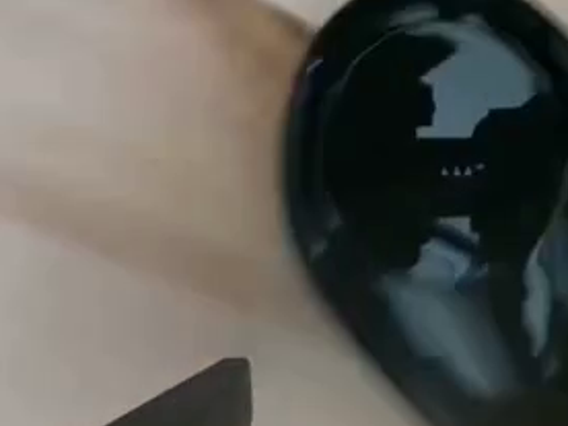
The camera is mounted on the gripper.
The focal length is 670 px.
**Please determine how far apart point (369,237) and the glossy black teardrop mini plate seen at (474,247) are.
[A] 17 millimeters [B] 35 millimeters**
A

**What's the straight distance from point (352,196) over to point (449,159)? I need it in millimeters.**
16 millimeters

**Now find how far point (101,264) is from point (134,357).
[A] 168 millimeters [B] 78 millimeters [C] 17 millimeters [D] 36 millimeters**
C

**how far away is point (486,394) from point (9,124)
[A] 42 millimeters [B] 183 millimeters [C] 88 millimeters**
C

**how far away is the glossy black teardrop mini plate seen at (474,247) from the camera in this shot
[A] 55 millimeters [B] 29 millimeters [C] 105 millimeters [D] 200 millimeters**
C

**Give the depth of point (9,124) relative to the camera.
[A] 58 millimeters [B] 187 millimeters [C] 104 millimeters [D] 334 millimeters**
C

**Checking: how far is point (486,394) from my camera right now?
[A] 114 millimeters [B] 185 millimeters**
A

